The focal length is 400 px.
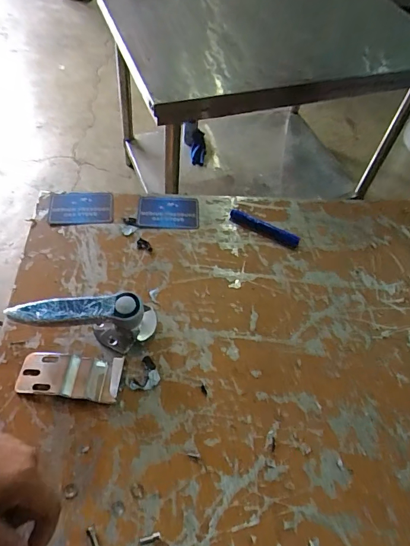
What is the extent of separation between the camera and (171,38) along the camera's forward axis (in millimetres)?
1114

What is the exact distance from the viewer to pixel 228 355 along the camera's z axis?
587 mm

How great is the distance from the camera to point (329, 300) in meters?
0.650

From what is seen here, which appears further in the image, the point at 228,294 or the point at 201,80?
the point at 201,80

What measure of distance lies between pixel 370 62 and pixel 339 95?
0.379 m

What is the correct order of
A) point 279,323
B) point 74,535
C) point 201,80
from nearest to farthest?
1. point 74,535
2. point 279,323
3. point 201,80

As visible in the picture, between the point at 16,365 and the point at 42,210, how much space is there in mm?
291

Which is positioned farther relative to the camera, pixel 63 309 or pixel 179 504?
pixel 63 309

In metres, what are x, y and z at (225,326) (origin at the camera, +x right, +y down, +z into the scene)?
(0.031, 0.082, 0.613)

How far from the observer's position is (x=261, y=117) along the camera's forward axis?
1953mm

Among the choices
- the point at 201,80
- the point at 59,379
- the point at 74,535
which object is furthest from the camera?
the point at 201,80

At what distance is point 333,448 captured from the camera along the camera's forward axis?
52.5cm

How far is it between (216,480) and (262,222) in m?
0.425

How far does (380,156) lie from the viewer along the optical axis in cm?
151.6

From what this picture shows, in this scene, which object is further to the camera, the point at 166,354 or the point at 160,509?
the point at 166,354

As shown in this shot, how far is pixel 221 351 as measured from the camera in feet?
1.934

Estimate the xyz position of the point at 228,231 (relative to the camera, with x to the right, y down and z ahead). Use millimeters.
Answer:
(42, -75, 717)

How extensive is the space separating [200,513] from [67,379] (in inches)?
9.17

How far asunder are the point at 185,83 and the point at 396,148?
1.242 meters

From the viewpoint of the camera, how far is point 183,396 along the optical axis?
1.805 ft

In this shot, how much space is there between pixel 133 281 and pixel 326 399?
33.7 centimetres

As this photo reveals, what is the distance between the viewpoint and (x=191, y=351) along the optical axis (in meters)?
0.587

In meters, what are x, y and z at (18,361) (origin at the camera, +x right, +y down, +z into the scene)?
(-0.261, 0.124, 0.562)
